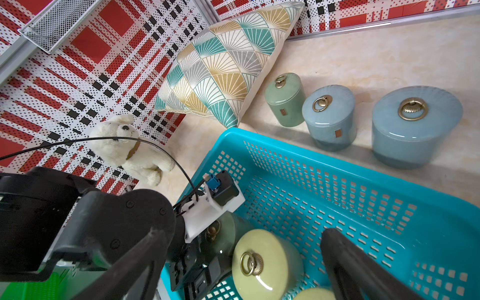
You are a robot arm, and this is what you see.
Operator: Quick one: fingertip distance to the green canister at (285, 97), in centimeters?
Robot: 29.8
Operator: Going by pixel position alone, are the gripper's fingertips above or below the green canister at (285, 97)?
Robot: Below.
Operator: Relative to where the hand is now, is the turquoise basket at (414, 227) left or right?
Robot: right
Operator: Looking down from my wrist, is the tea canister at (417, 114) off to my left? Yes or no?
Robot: No.
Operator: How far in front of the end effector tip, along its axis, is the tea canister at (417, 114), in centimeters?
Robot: 13.5
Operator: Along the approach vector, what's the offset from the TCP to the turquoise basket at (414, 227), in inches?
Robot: 2.7
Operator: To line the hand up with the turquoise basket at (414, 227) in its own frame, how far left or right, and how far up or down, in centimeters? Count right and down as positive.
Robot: 19.1, 6.9
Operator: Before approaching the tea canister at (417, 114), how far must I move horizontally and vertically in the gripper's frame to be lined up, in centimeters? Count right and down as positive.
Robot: 20.9, -3.2
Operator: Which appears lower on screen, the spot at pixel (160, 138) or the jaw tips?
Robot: The jaw tips.
